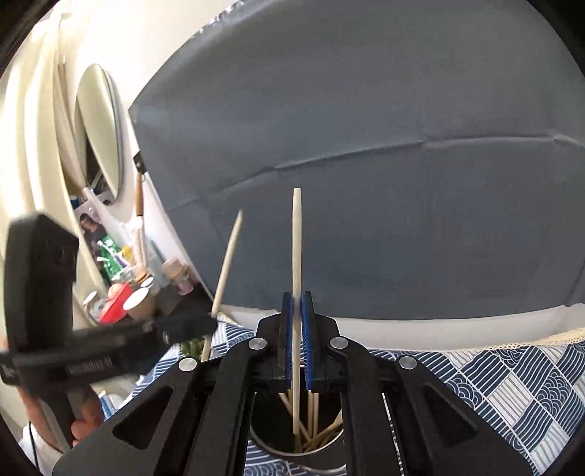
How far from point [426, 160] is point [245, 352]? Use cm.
27.1 cm.
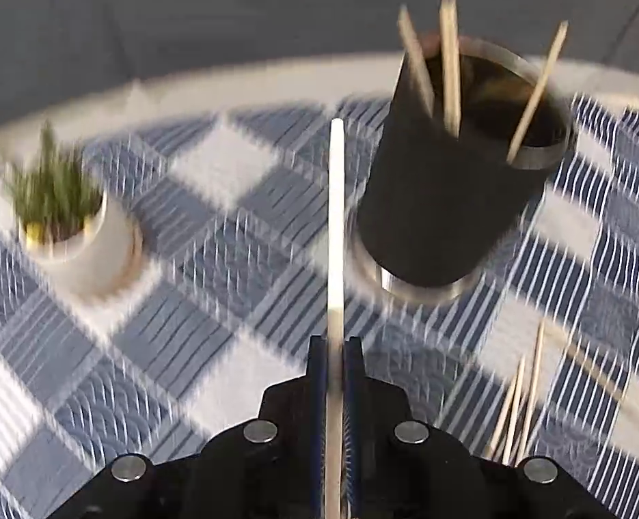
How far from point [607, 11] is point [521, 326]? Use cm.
49.1 cm.
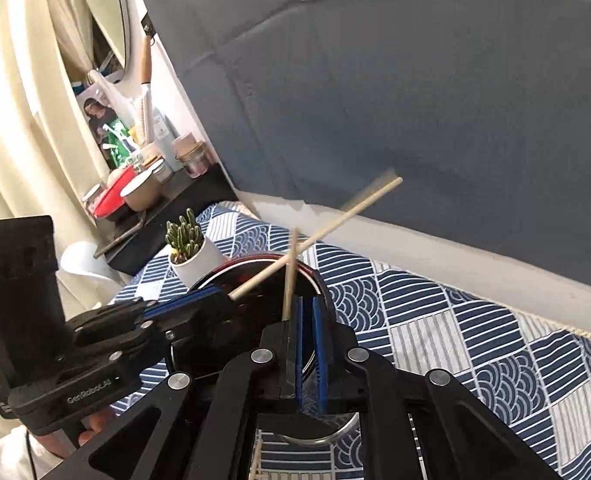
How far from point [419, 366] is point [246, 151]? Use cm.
45.1 cm.
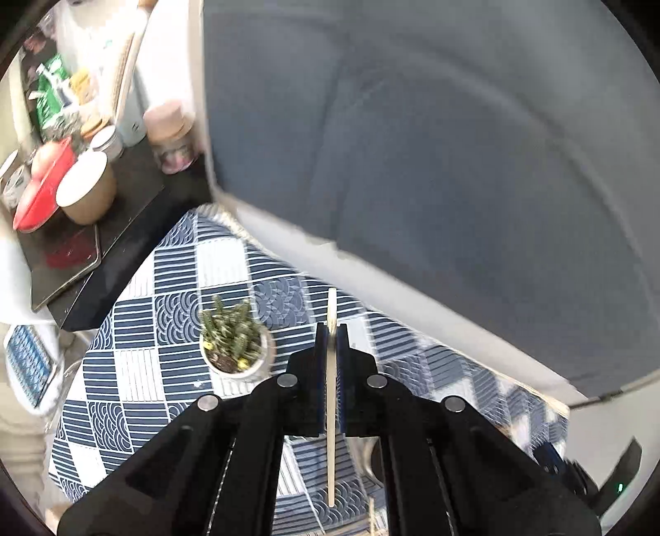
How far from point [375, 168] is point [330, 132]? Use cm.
6.1 cm.
